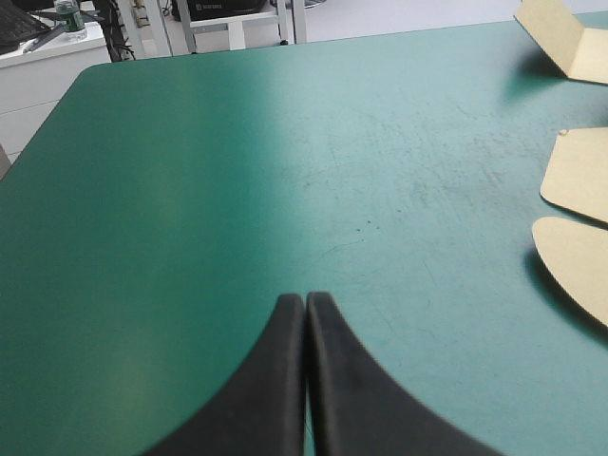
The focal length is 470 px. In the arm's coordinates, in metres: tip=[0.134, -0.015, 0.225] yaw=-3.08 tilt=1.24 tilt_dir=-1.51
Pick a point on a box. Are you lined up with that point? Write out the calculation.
Box: pixel (583, 266)
Going straight down, the gripper lands: below the image
Error right in the image: about 0.201 m
Error up in the image: about 0.159 m
Image right, in the arm's axes = (cos(yaw), sin(yaw)) = (cos(-3.08), sin(-3.08)) = (-0.998, -0.062)
Image up, in the arm's axes = (-sin(yaw), cos(yaw)) = (0.062, -0.998)
Move = error right * image right + error up * image up = 0.201 * (-0.998, -0.062) + 0.159 * (0.062, -0.998) = (-0.191, -0.171) m
Goal = tip + move = (0.134, -0.015) + (-0.191, -0.171) = (-0.057, -0.186) m
Length of the move = sqrt((-0.191)^2 + (-0.171)^2) = 0.256 m
Lined up (within 0.02 m)? 0.256 >= 0.02, so no
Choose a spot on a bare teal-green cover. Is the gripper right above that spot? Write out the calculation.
Bare teal-green cover: pixel (237, 172)
Going straight down, the gripper lands: below the image
Error right in the image: about -0.063 m
Error up in the image: about 0.311 m
Image right, in the arm's axes = (cos(yaw), sin(yaw)) = (cos(-3.08), sin(-3.08)) = (-0.998, -0.062)
Image up, in the arm's axes = (-sin(yaw), cos(yaw)) = (0.062, -0.998)
Move = error right * image right + error up * image up = -0.063 * (-0.998, -0.062) + 0.311 * (0.062, -0.998) = (0.082, -0.306) m
Goal = tip + move = (0.134, -0.015) + (0.082, -0.306) = (0.216, -0.321) m
Length of the move = sqrt(0.082^2 + (-0.306)^2) = 0.317 m
Lined up (within 0.02 m)? 0.317 >= 0.02, so no
